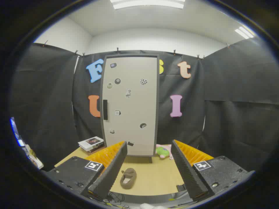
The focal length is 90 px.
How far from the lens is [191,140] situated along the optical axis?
3.809ft

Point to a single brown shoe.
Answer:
(128, 178)

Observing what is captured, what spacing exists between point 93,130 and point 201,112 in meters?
1.529

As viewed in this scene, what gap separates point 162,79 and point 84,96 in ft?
3.596

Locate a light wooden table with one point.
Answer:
(158,177)

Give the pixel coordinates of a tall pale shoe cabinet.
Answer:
(130,106)

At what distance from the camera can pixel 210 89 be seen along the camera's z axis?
0.841 meters

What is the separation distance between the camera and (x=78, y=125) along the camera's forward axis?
1175 millimetres

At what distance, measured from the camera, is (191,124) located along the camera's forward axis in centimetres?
115.9

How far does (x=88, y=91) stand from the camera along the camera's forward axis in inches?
46.19

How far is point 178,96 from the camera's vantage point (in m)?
1.126

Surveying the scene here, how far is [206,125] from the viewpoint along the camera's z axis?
913 mm

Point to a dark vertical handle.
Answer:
[105, 109]

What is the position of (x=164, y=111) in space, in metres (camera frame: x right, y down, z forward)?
(0.321, 0.096, 1.169)

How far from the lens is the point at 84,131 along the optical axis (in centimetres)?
118.5

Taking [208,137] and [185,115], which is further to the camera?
[185,115]

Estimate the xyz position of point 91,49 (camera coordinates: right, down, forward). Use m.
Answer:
(-0.885, -1.122, 1.199)

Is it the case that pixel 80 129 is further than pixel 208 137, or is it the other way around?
pixel 80 129

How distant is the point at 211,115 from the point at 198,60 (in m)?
0.891

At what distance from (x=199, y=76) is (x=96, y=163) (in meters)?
1.379
